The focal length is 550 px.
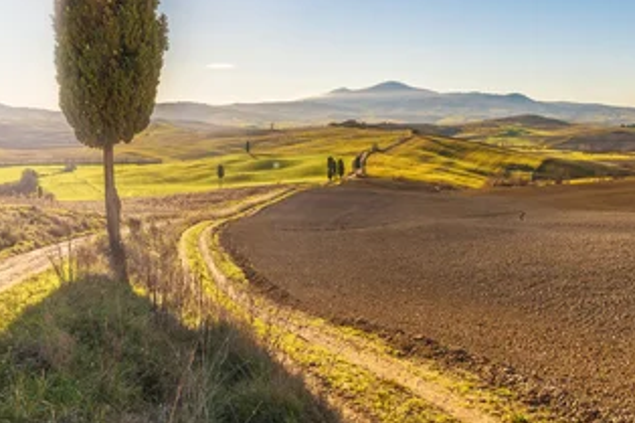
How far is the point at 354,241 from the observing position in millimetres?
24901

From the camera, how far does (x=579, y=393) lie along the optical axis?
9.39 metres

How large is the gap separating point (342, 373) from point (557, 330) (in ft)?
16.0

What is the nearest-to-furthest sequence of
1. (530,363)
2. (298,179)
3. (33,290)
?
(530,363), (33,290), (298,179)

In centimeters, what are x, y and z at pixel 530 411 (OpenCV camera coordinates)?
(322, 302, 898)

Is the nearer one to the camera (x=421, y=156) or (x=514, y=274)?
(x=514, y=274)

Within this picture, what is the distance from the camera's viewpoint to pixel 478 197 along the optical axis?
39538 millimetres

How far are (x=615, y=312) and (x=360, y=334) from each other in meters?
5.61

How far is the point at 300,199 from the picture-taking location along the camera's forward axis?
4103 centimetres

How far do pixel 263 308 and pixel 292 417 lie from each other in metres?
8.14

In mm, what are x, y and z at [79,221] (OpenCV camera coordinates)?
(-14498, 569, 32764)

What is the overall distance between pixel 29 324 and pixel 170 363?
3.38m

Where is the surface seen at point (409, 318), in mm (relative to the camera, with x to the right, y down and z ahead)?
(2195, 2565, 13930)

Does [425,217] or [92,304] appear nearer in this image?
[92,304]

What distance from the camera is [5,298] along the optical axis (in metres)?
13.5

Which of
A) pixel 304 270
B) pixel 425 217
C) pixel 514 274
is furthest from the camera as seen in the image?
pixel 425 217

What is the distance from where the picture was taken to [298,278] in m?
18.8

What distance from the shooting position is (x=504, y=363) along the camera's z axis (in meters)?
10.9

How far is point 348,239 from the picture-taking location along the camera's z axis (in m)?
25.5

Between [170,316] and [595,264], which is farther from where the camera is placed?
[595,264]

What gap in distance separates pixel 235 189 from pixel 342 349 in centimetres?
4075

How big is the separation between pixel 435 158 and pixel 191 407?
75108 millimetres

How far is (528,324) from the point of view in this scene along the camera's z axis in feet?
41.9
